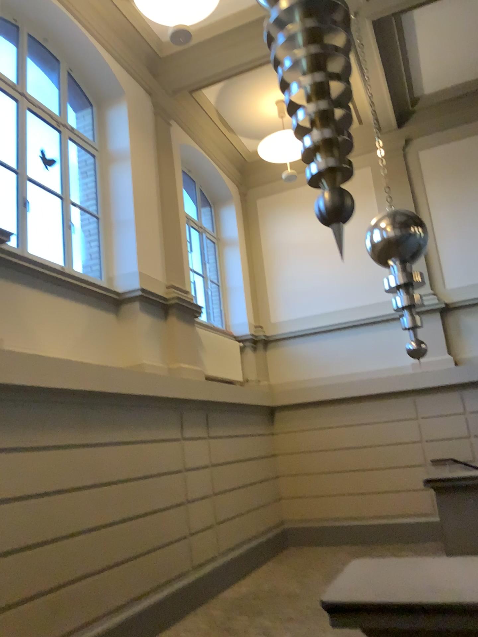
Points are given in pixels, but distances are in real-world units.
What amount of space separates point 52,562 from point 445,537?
3236 millimetres

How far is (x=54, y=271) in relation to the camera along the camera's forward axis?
4605 millimetres

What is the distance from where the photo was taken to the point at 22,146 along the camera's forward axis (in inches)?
182

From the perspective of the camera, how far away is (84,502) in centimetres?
387

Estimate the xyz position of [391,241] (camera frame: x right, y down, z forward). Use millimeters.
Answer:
(1435, -660, 4980)

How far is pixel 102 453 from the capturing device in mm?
4156

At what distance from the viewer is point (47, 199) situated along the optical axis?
493 cm

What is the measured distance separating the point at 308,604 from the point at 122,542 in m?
1.64

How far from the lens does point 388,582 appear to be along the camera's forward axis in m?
1.51

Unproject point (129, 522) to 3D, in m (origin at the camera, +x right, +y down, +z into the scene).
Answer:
(-0.88, 1.71, 4.31)

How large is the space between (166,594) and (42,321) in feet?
8.47

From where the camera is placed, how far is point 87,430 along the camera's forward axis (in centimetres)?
404

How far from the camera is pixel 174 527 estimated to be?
487 centimetres

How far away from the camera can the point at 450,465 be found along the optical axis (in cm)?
467

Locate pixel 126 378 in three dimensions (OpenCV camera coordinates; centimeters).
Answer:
(-94, 57, 452)

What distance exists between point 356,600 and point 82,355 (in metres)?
3.81
